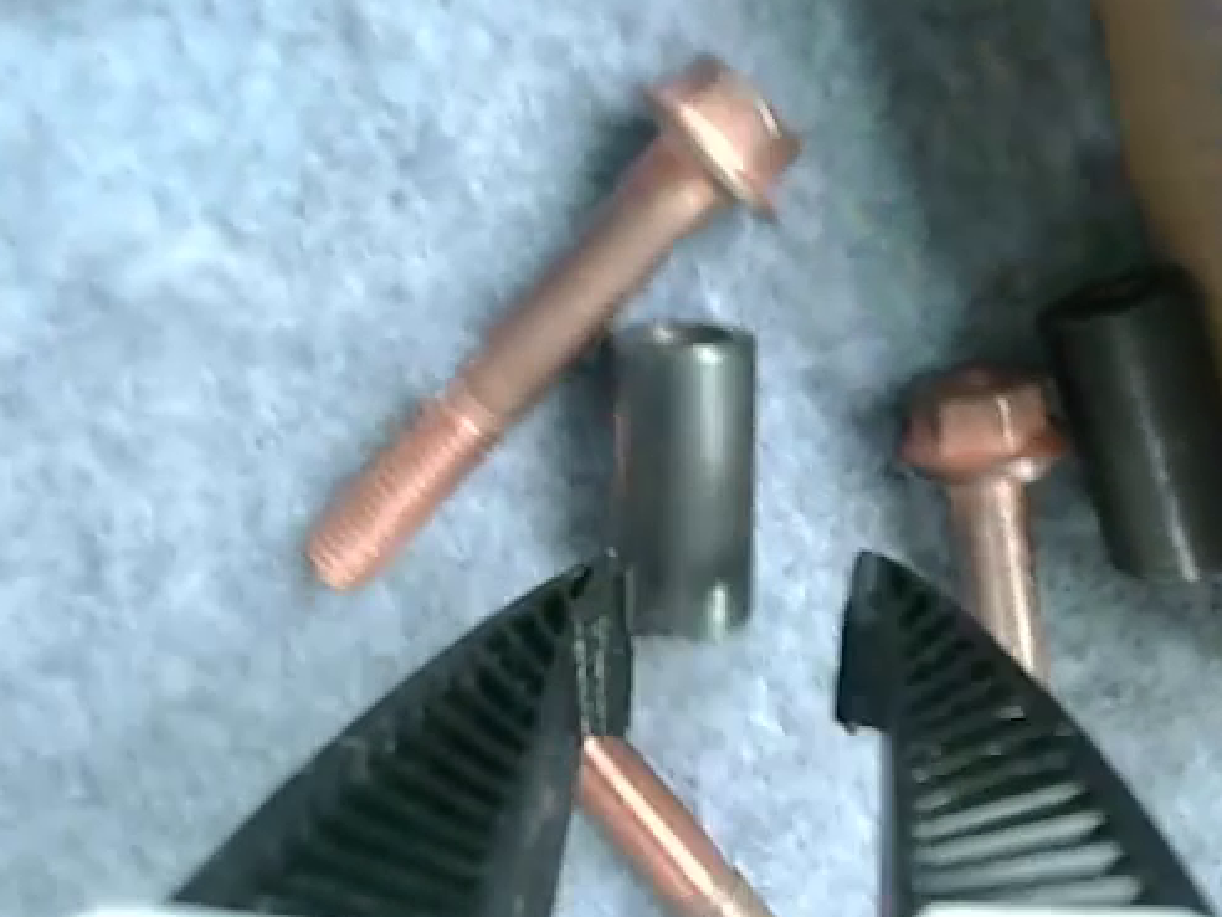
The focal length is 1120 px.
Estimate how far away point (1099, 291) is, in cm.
13.5
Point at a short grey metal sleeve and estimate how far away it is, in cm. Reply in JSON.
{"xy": [681, 478], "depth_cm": 12.5}
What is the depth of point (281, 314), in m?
0.13
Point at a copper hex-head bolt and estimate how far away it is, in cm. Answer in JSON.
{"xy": [557, 316], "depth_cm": 12.6}
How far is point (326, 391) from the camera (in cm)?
13.3
